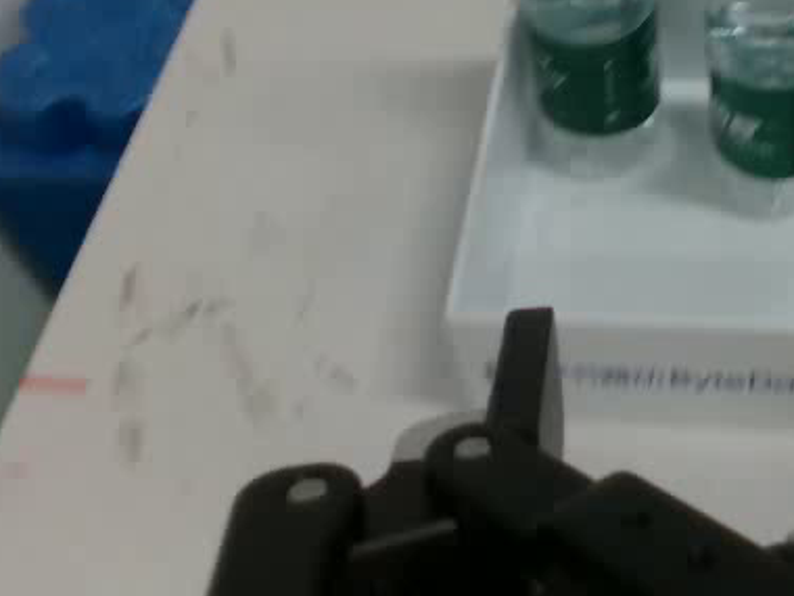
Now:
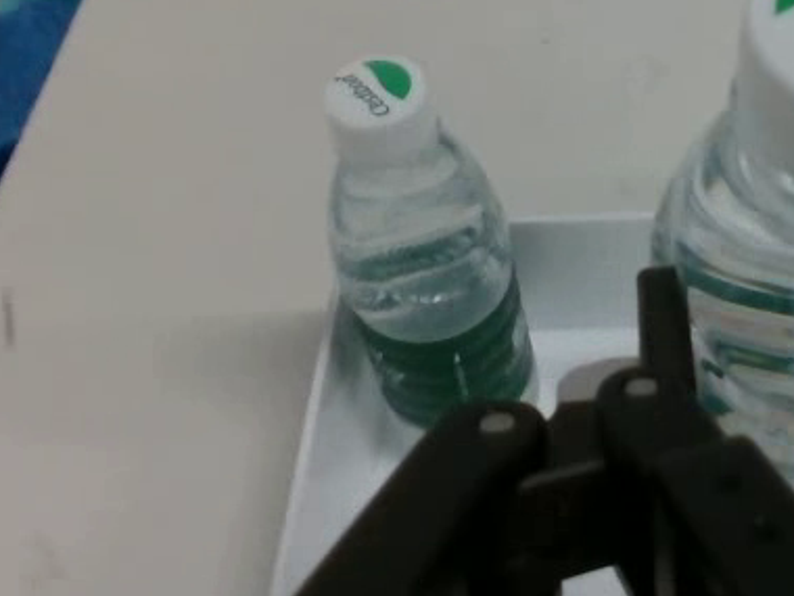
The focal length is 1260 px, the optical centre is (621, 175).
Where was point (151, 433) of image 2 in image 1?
[349, 142]
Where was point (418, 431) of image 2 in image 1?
[569, 136]
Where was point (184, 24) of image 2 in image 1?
out of view
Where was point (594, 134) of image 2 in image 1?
out of view
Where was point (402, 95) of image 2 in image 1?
out of view
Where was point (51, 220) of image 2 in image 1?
out of view
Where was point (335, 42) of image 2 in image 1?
out of view
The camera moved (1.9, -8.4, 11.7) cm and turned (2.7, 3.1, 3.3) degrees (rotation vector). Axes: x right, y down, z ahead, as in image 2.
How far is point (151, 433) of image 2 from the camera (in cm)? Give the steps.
Match in image 1: (349, 142)
Lens distortion: small
Corrected for the turn = (349, 142) rotated by (-2.7, -3.1, -3.3) degrees = (277, 219)
Parallax in y = 219 - 433 = -214 px
Pixels from centre = 219 - 175 = 44 px
Depth = (focal length · move down - pixels from centre · move ahead) / parallax = (1260 · (-8.4) - 44 · 11.7) / (-214) = (-10584 - 514.8) / (-214) = -11098.8 / (-214) = 51.9 cm
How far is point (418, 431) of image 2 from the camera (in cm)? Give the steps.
Match in image 1: (569, 136)
Lens distortion: small
Corrected for the turn = (569, 136) rotated by (-2.7, -3.1, -3.3) degrees = (500, 200)
Parallax in y = 200 - 431 = -231 px
Pixels from centre = 200 - 175 = 25 px
Depth = (focal length · move down - pixels from centre · move ahead) / parallax = (1260 · (-8.4) - 25 · 11.7) / (-231) = (-10584 - 292.5) / (-231) = -10876.5 / (-231) = 47.1 cm
